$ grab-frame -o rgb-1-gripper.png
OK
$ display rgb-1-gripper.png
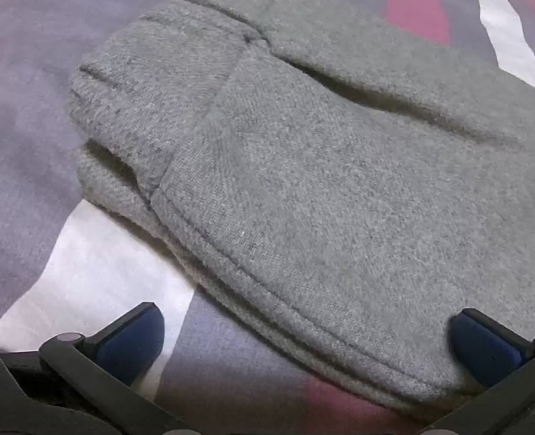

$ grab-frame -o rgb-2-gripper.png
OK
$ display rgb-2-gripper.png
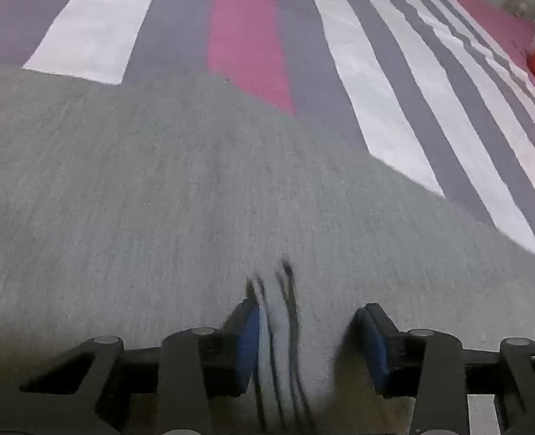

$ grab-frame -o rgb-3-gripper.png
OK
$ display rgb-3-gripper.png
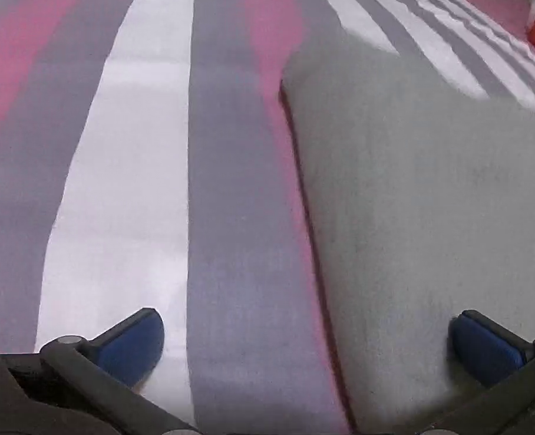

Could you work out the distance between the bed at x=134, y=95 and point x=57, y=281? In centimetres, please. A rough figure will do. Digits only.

13

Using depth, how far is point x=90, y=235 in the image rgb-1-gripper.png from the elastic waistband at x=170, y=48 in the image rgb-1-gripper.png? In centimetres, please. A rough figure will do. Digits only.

7

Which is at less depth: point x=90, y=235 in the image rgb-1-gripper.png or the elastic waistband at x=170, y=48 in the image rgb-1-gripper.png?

point x=90, y=235 in the image rgb-1-gripper.png

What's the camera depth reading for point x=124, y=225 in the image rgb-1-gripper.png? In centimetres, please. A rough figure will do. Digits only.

14

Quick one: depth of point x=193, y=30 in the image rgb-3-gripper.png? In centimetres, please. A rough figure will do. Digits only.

32

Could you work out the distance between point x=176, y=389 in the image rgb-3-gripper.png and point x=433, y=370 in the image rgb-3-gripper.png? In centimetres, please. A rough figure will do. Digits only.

9

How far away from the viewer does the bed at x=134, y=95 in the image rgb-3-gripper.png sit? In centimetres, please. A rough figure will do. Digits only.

24

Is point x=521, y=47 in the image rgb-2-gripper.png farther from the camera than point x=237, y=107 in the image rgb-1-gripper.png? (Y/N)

Y.

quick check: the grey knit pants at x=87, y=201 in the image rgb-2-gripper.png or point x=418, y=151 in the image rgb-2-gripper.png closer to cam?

grey knit pants at x=87, y=201 in the image rgb-2-gripper.png

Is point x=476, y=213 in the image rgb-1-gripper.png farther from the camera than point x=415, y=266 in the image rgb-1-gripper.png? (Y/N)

Y.

